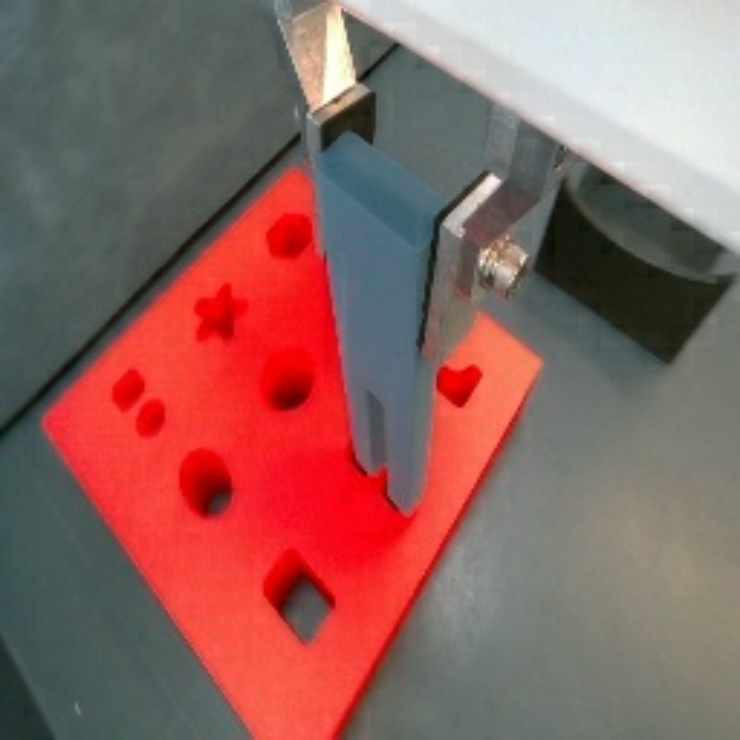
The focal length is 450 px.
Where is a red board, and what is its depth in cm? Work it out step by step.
Pixel: (229, 383)
Endpoints: (127, 336), (428, 571)
Size in pixels = sqrt((428 - 127)^2 + (571 - 336)^2) = 382 px
True size ≈ 22.8 cm
Distance = focal length * true size / size in pixels = 450 * 22.8 / 382 = 26.9 cm
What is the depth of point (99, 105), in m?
0.36
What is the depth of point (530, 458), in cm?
31.7
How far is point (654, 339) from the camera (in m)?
0.34
